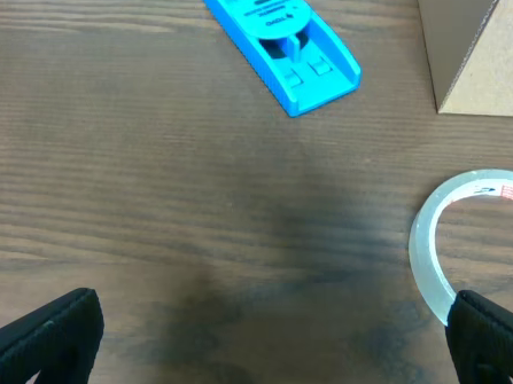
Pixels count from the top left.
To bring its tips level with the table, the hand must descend eight centimetres.
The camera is eighteen centimetres above the table.
